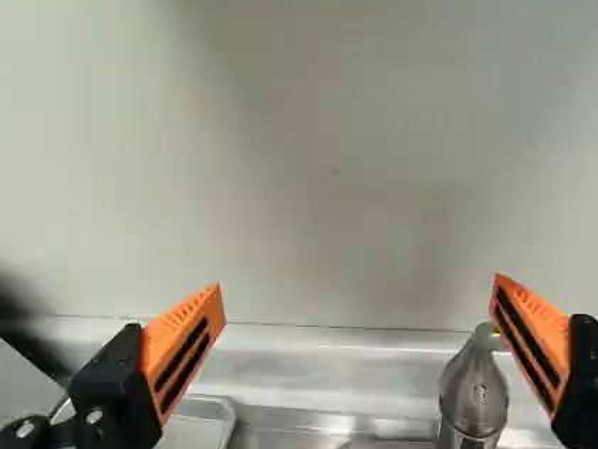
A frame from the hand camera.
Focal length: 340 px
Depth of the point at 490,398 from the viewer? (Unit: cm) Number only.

21.1

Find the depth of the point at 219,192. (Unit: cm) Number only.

30.5

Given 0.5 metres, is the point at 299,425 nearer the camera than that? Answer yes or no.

yes

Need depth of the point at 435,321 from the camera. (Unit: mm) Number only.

351

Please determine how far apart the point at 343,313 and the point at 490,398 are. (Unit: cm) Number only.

18.2

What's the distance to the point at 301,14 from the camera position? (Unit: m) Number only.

0.200

